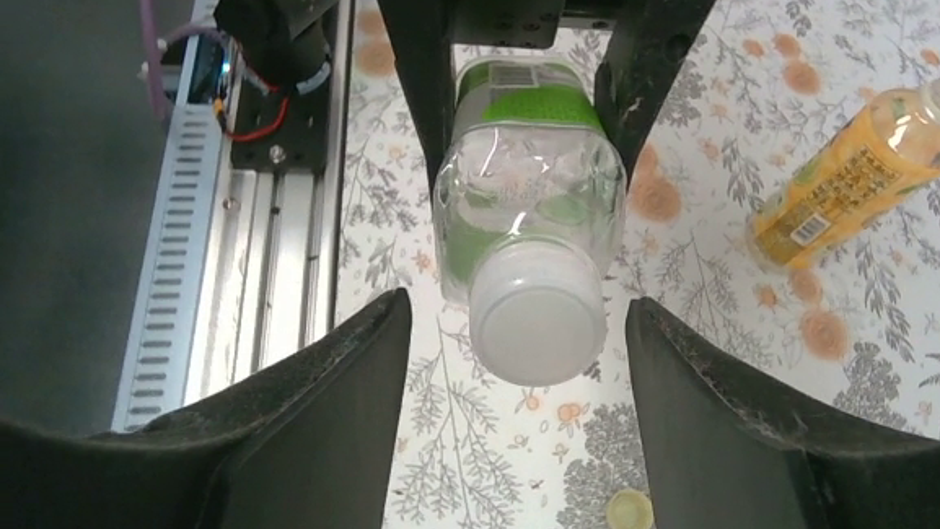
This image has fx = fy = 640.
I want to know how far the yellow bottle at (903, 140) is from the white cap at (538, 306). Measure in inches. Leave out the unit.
12.8

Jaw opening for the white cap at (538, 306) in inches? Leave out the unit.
1.2

